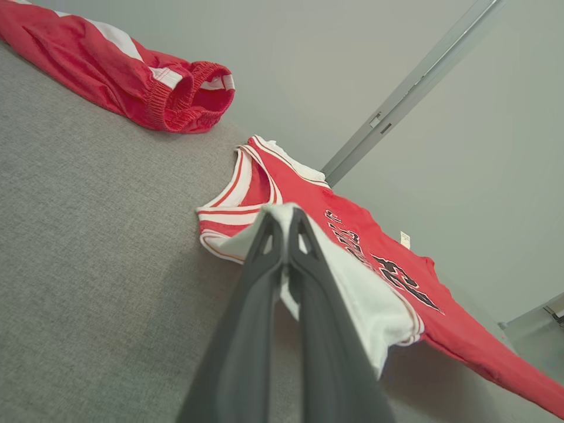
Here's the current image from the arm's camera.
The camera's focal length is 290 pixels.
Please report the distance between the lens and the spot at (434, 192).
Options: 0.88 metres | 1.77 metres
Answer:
0.88 metres
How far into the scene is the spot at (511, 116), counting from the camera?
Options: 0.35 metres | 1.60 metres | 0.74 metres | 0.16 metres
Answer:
0.74 metres
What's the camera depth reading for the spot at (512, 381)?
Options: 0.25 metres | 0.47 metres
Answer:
0.25 metres
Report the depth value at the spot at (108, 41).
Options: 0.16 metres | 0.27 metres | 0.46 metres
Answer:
0.27 metres
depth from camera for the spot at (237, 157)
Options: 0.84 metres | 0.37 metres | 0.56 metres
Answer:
0.37 metres
